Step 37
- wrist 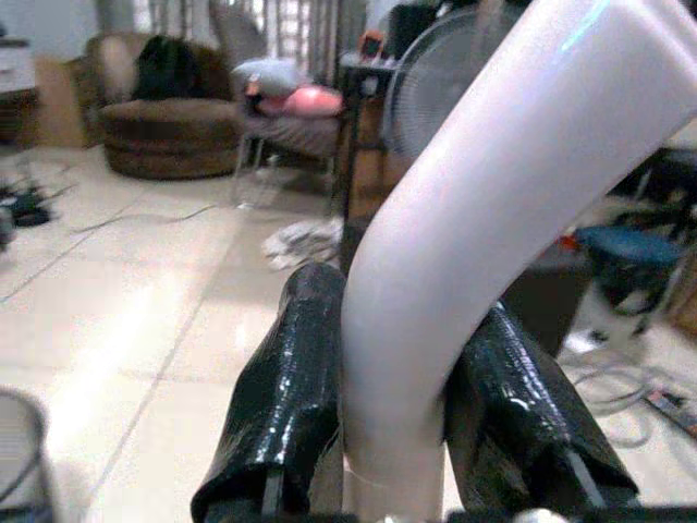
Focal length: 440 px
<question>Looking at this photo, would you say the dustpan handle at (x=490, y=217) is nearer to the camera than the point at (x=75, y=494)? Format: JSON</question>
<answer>{"value": true}</answer>
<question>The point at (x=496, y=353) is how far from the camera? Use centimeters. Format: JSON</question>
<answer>{"value_cm": 6.3}</answer>
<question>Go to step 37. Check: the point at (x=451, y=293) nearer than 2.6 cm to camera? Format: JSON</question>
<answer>{"value": false}</answer>
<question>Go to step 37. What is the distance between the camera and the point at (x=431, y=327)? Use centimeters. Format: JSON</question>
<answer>{"value_cm": 6.3}</answer>
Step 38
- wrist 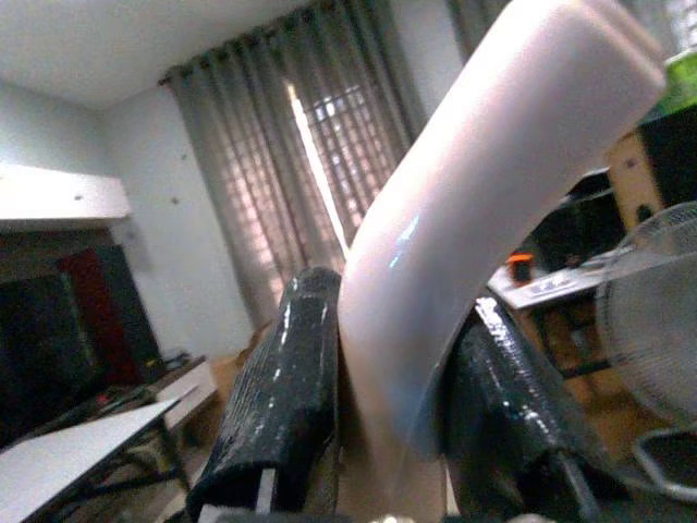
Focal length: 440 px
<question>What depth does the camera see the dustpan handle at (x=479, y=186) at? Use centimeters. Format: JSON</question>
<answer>{"value_cm": 6.1}</answer>
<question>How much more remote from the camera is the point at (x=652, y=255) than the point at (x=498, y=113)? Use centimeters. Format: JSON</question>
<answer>{"value_cm": 76.6}</answer>
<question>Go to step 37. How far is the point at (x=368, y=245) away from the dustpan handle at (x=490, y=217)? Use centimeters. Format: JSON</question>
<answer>{"value_cm": 2.0}</answer>
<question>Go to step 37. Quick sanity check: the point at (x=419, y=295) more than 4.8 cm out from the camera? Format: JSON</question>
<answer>{"value": true}</answer>
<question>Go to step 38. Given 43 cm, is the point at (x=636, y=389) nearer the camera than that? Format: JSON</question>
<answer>{"value": false}</answer>
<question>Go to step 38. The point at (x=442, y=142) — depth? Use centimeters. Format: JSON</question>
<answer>{"value_cm": 6.4}</answer>
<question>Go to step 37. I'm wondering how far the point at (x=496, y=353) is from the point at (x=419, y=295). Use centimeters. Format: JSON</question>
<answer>{"value_cm": 1.4}</answer>
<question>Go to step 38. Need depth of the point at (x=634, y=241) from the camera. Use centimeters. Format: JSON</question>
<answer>{"value_cm": 84.5}</answer>
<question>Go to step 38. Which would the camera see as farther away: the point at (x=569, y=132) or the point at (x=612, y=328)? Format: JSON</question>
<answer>{"value": "point at (x=612, y=328)"}</answer>
